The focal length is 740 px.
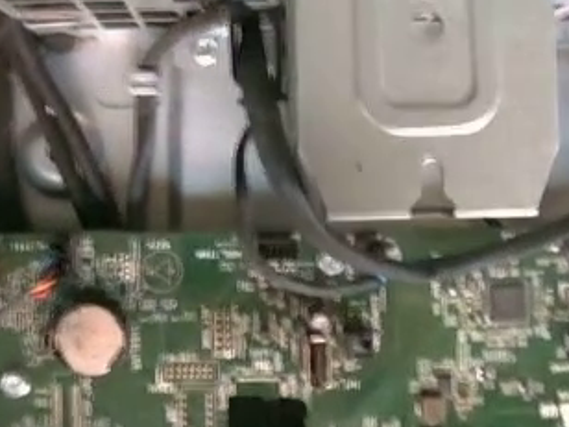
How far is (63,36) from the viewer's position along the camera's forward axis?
0.221 m

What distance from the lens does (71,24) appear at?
207 millimetres

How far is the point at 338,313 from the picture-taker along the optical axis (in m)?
0.222

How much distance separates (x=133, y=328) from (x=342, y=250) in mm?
80

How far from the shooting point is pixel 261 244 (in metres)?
0.219

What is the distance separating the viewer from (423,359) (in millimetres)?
225

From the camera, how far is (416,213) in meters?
0.139

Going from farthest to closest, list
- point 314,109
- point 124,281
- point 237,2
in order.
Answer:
1. point 124,281
2. point 237,2
3. point 314,109

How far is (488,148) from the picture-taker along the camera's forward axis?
0.139 metres

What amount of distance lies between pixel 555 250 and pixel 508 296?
1.9 cm

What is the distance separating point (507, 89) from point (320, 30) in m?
0.036

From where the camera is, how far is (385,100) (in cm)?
13.7

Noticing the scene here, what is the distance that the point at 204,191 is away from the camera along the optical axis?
23.2 centimetres

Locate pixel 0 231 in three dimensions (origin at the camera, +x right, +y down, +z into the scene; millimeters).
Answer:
(-89, 6, 225)

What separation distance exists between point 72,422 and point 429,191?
0.447ft

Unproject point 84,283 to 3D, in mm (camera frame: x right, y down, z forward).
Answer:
(-59, 21, 216)

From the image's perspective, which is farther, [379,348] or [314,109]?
[379,348]

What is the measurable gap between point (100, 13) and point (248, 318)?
9.8cm

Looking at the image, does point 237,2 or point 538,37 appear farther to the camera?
point 237,2

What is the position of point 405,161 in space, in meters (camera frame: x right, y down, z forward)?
(0.022, -0.010, 0.138)

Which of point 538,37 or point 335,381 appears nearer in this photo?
point 538,37

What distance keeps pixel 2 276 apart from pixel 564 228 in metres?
0.163

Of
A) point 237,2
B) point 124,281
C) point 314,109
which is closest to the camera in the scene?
point 314,109
